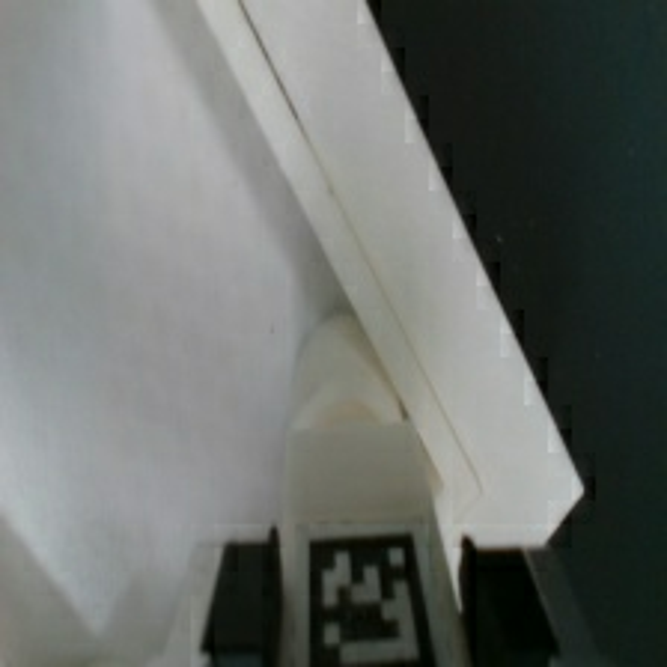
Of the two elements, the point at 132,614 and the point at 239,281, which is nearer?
the point at 239,281

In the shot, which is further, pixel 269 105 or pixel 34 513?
pixel 34 513

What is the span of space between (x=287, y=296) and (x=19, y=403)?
90 mm

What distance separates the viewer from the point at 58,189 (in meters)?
0.139

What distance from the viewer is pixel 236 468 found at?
0.158 meters

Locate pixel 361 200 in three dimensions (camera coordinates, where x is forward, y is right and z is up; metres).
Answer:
(0.112, 0.006, 0.017)

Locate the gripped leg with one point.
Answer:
(364,585)

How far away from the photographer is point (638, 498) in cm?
16.3

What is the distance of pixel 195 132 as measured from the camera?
0.136 m

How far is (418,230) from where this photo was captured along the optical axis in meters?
0.113

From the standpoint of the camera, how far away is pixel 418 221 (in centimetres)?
11.3

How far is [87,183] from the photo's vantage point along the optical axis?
0.139 metres

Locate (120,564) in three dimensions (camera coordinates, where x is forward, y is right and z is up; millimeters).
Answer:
(166, -77, -47)

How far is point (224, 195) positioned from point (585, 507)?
13.4 centimetres

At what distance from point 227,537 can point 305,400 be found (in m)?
0.054

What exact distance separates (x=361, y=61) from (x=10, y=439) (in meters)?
0.136

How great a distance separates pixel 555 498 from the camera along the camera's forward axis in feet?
0.425

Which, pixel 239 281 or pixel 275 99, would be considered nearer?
pixel 275 99
